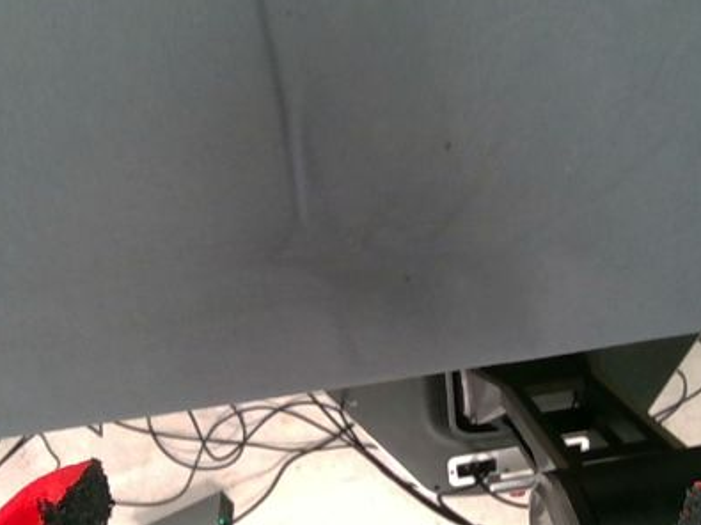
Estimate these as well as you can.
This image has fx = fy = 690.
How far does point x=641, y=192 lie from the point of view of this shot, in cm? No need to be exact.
23 cm
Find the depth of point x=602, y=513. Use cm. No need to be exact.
51 cm
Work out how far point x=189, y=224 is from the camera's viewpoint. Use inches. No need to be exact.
9 in
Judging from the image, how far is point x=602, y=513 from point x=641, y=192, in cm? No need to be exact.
36 cm
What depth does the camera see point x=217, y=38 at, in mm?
194 mm
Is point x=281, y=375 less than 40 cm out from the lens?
Yep
